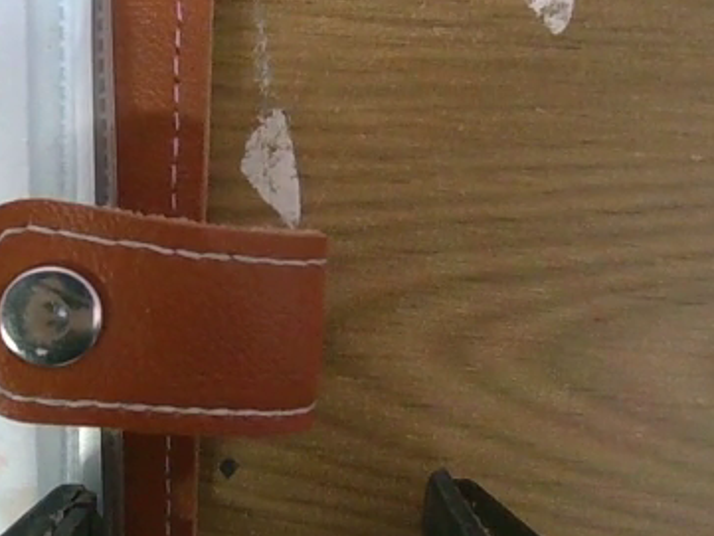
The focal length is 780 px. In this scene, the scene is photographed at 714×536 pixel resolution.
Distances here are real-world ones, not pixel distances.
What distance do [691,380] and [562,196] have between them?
2.7 centimetres

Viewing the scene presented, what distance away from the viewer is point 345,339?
95 millimetres

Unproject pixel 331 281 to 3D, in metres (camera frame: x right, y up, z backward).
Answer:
(-0.003, -0.002, -0.094)

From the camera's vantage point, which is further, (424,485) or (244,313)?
(424,485)

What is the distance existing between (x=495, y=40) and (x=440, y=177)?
16 millimetres

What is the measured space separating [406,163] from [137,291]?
1.42 inches

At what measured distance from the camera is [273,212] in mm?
92

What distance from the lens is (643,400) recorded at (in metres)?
0.10

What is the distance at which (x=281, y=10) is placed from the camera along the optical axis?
8.8 cm

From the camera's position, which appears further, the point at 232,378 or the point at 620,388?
the point at 620,388

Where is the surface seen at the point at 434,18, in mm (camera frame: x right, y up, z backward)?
(9, 28, -89)

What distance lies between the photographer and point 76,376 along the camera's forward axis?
71 millimetres

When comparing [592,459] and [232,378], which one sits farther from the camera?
[592,459]

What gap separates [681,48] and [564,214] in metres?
0.02

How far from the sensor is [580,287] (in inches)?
3.74

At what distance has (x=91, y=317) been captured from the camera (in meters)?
0.07

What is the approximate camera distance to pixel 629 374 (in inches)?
3.82

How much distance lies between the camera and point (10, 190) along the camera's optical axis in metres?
0.08

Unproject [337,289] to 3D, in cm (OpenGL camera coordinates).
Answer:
(-0.3, -0.3, -9.4)

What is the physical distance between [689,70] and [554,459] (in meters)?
0.05
